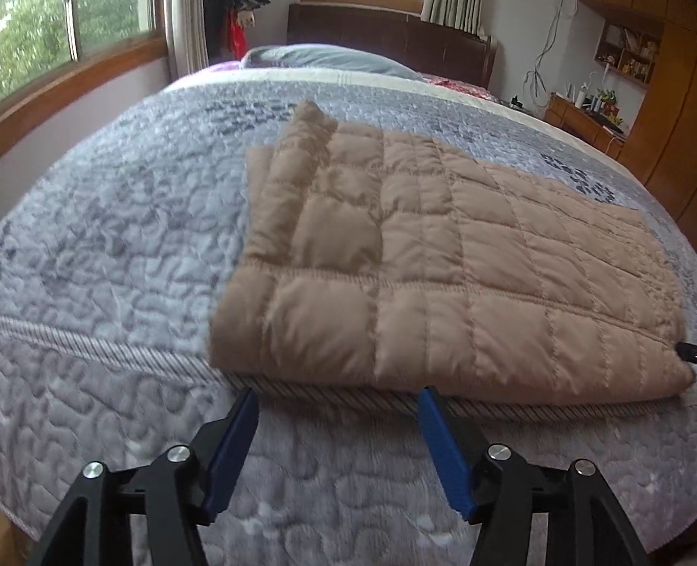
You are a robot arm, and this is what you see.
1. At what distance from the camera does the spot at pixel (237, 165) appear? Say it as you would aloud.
Thirty-one centimetres.
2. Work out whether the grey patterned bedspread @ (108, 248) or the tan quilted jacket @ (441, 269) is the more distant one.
The grey patterned bedspread.
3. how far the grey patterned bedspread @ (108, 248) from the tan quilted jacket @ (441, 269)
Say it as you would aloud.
Twenty-eight centimetres.
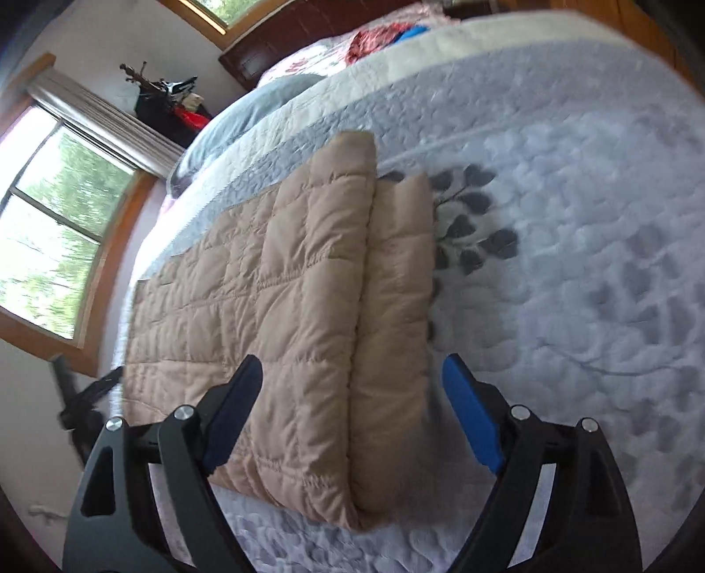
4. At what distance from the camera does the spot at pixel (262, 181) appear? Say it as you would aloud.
Thirty-two centimetres.
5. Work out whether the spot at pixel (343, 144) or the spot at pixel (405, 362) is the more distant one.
The spot at pixel (343, 144).
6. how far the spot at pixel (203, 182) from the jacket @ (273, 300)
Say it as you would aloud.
Fifty-two centimetres.
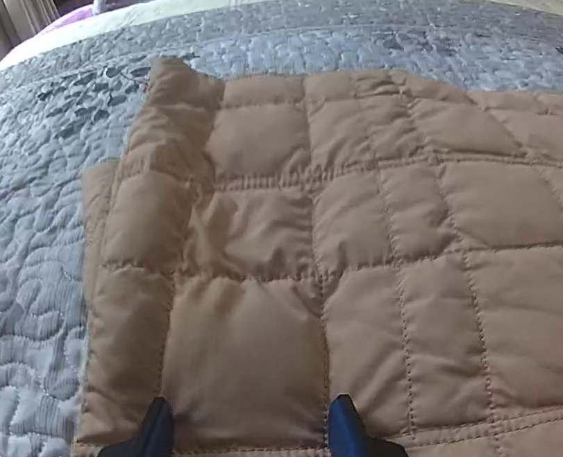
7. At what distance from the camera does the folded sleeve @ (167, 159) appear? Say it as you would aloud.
Eighteen centimetres.
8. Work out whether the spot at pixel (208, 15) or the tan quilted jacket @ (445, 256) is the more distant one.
The spot at pixel (208, 15).
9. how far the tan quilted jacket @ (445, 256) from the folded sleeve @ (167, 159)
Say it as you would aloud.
Twelve centimetres.
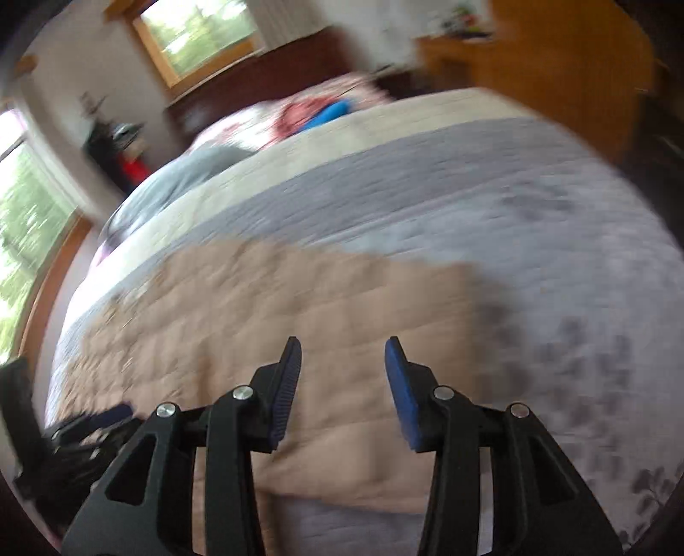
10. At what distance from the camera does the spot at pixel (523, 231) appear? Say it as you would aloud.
Twenty centimetres.
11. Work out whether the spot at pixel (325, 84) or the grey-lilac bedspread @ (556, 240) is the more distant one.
The spot at pixel (325, 84).
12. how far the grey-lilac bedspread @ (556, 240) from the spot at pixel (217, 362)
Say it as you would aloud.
Thirty-four centimetres.
